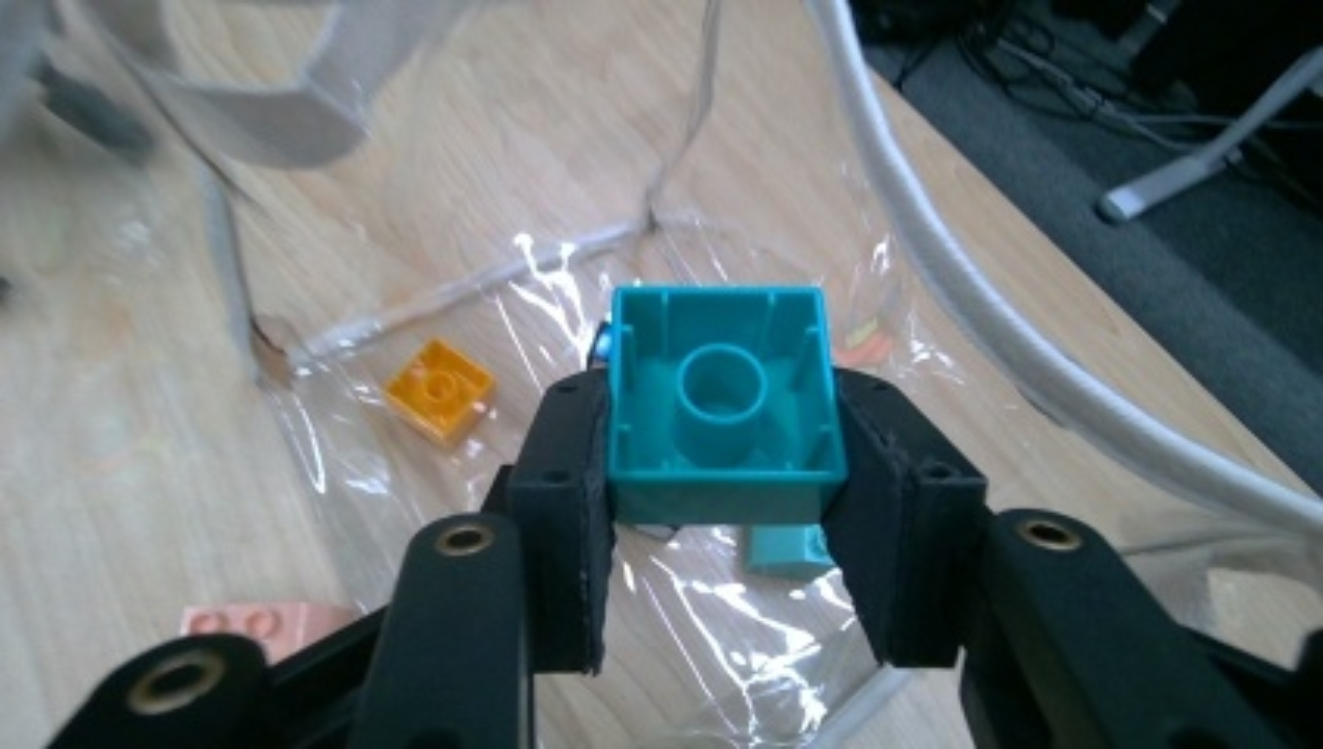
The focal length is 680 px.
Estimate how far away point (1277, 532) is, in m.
0.09
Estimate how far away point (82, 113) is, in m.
0.29
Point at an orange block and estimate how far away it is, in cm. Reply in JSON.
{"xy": [438, 394], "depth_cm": 27.3}
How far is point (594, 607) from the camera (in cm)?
7.6
